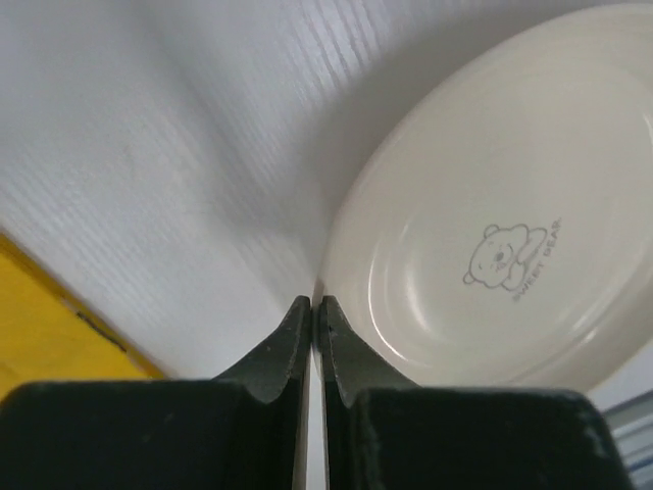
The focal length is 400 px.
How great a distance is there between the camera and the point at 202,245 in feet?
0.53

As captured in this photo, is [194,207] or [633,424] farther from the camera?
[633,424]

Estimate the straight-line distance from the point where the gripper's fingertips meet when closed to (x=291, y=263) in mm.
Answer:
31

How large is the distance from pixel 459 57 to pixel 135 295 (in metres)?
0.16

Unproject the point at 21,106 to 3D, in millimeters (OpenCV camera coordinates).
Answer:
(-99, -46, 128)

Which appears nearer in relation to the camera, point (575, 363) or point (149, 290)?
point (149, 290)

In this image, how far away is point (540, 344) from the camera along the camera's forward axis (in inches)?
8.46

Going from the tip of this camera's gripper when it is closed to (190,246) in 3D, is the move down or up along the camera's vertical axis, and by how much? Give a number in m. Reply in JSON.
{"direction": "up", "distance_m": 0.021}

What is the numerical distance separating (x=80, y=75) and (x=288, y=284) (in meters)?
0.11

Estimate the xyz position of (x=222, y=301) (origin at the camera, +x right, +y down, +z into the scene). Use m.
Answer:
(-0.046, 0.024, 0.178)

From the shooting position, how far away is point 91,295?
0.540 ft

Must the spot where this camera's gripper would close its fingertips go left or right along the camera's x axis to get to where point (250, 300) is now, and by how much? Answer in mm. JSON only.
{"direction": "left", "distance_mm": 30}

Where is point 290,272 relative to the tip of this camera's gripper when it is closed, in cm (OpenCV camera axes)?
(-1.2, -1.0, 2.7)

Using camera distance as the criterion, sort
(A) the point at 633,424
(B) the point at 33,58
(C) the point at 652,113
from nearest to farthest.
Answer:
1. (B) the point at 33,58
2. (C) the point at 652,113
3. (A) the point at 633,424

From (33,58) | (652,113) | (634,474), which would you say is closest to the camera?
(33,58)

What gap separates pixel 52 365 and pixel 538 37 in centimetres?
23.4

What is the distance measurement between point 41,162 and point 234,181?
0.215 feet

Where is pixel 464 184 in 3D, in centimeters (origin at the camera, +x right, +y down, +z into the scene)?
(5.7, -2.6, 16.3)

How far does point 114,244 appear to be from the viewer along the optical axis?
156 mm

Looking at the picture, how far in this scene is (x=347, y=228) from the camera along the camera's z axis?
6.28 inches

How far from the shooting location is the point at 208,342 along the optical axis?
0.19 m

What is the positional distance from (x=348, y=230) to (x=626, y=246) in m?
0.14

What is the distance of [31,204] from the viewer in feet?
0.47

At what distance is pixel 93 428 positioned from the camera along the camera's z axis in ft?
0.10

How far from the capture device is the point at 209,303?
177mm

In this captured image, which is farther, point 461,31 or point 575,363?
point 575,363

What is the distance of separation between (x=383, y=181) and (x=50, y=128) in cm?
11.7
